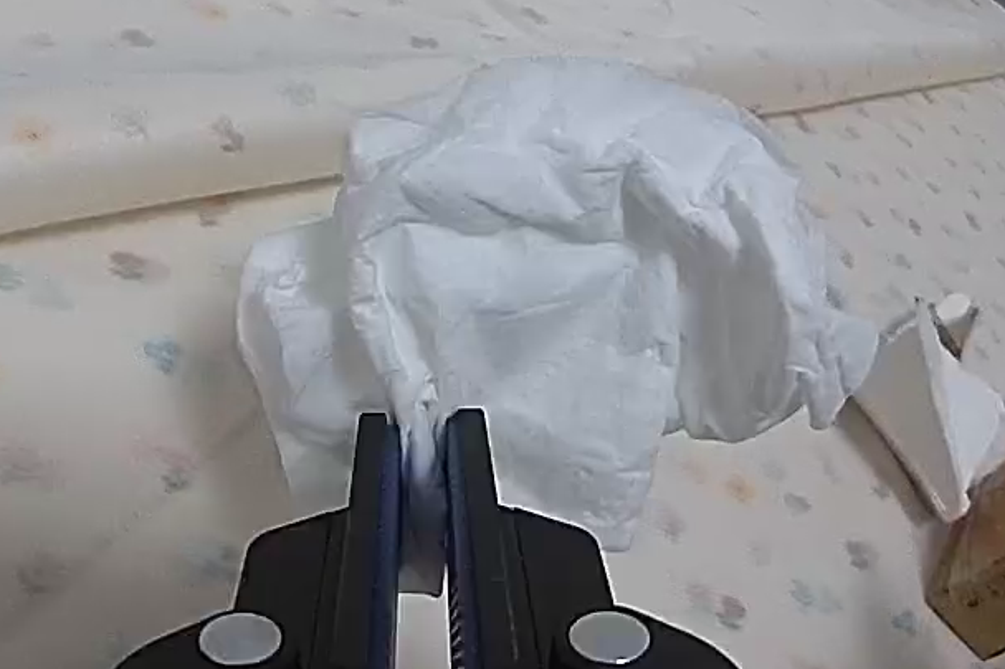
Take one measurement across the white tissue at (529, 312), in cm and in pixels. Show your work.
True size ≈ 7.2 cm
Opposite edges: (279, 441), (793, 177)
Size in the image = √((793 - 279)² + (441 - 177)²) = 578 px
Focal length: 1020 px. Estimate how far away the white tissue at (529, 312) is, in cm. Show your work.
Distance = focal length · true size / size in the image = 1020 · 7.2 / 578 = 12.7 cm
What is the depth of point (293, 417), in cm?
12.5
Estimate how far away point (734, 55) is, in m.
0.312
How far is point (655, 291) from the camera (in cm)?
11.7
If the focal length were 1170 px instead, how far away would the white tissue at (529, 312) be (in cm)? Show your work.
Distance = focal length · true size / size in the image = 1170 · 7.2 / 578 = 14.6 cm
